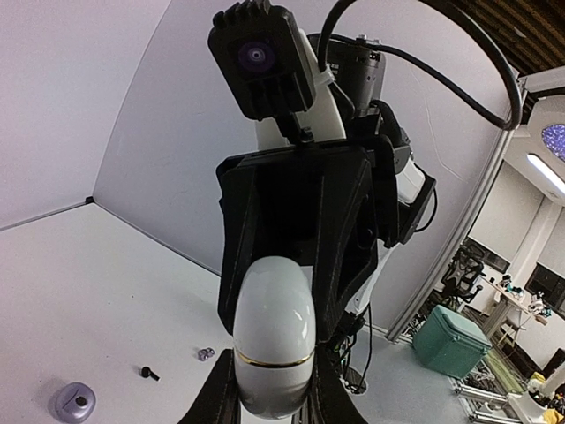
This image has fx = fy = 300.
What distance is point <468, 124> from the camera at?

Approximately 71.7 centimeters.

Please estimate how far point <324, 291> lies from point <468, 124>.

They're about 86.4 centimeters apart.

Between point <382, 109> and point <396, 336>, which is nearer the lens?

That would be point <382, 109>.

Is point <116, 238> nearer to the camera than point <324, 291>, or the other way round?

The closer one is point <324, 291>.

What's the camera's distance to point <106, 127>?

Approximately 76.8 centimeters.

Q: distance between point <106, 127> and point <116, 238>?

approx 32.8 centimeters

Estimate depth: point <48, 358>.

That's 31.5 centimeters.

